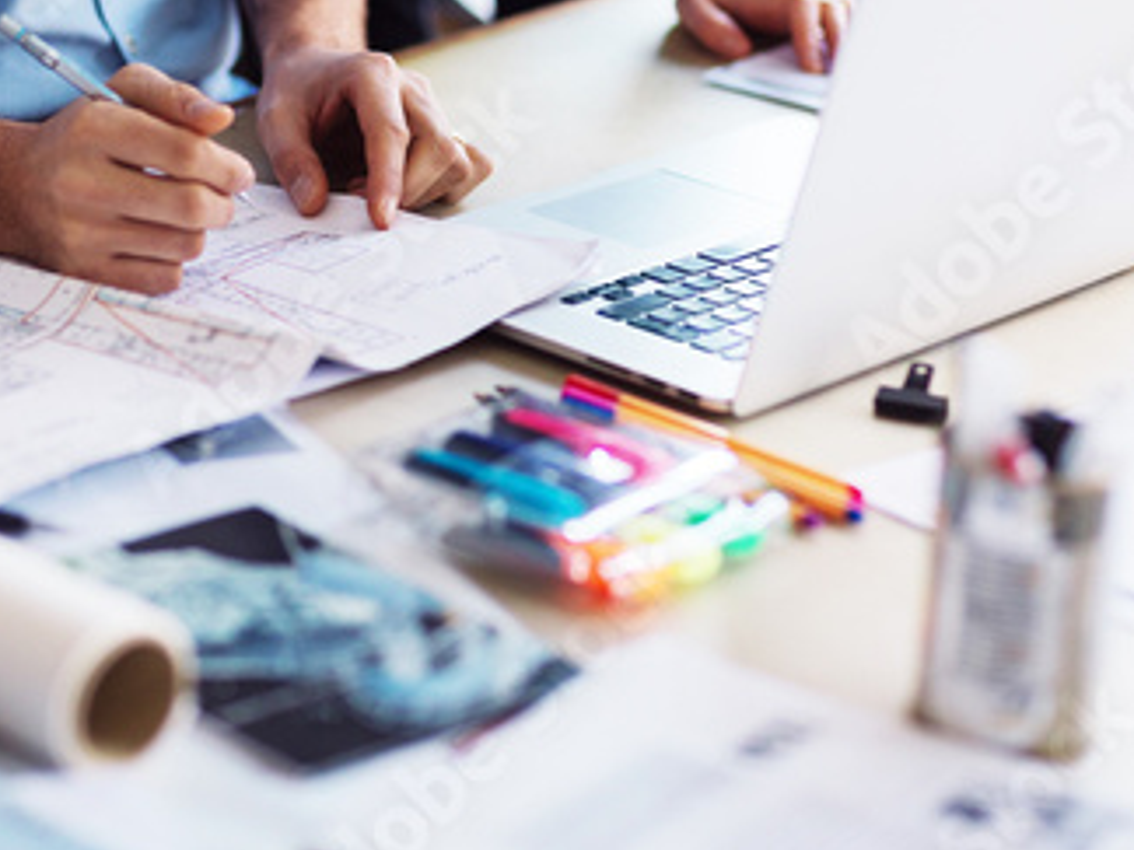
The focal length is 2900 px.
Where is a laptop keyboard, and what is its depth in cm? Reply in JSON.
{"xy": [691, 299], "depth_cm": 134.9}
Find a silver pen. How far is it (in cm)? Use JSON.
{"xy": [68, 71], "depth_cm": 136.8}
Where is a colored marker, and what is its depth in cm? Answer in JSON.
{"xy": [754, 456], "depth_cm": 119.7}
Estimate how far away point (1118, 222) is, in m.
1.38
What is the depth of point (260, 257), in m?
1.38
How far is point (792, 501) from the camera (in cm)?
117.9
